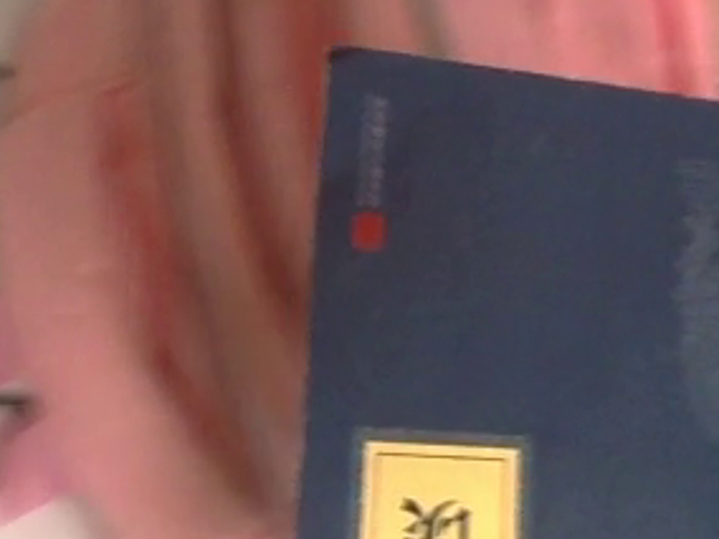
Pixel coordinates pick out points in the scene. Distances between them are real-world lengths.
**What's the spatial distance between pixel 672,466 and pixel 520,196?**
My estimate is 6.3 centimetres.

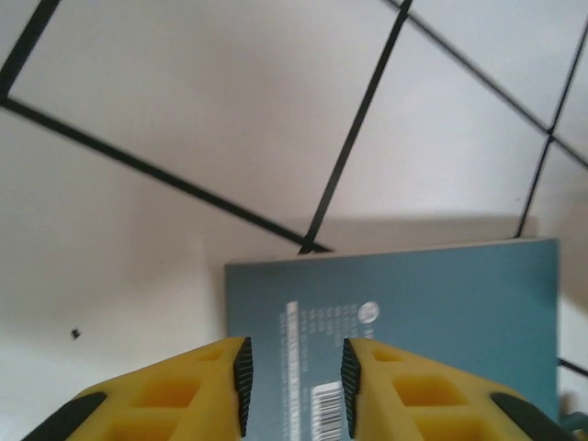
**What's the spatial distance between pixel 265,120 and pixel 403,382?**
My estimate is 9.0 centimetres.

